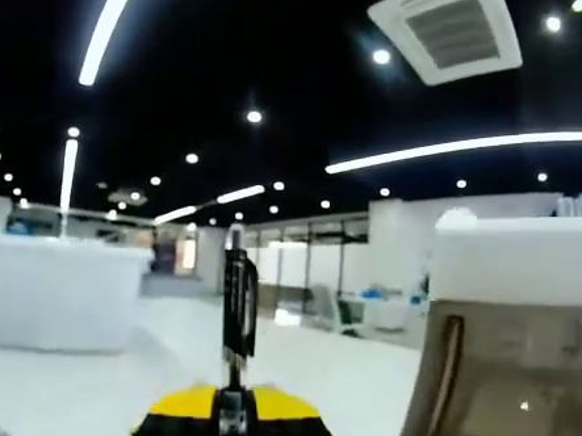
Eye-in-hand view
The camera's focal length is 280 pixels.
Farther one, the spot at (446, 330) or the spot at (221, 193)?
spot at (221, 193)

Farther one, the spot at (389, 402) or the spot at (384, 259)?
spot at (384, 259)

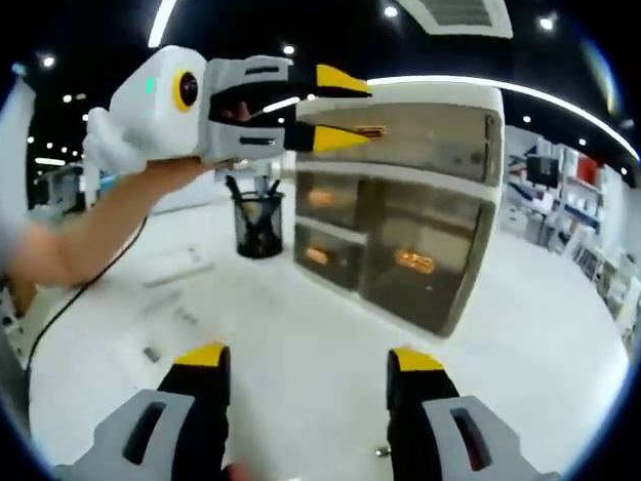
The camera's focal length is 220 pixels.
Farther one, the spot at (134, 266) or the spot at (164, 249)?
spot at (164, 249)

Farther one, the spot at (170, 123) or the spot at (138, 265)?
spot at (138, 265)

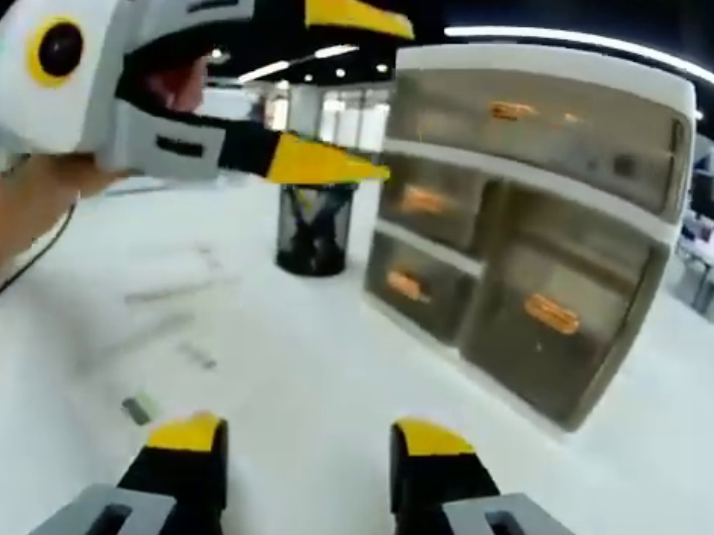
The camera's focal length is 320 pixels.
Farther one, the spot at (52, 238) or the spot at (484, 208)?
spot at (52, 238)

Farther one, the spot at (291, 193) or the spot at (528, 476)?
spot at (291, 193)

